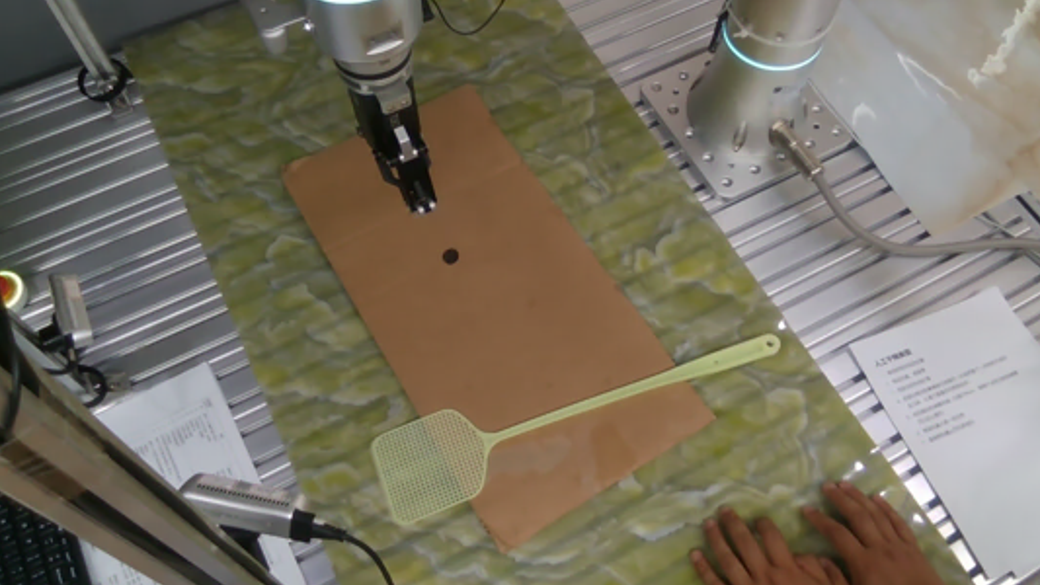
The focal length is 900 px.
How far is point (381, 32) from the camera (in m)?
0.721
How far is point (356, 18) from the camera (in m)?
0.700
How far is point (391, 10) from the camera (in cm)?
70.8
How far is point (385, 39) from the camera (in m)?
0.730
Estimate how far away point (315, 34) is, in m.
0.735
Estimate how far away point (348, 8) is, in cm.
69.0
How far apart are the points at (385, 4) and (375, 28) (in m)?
0.021
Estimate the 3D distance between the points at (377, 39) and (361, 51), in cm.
1.8
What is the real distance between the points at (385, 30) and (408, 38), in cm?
3.2
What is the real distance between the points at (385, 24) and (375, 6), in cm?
1.9
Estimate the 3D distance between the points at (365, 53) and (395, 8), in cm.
4.8
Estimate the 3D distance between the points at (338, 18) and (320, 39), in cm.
3.9
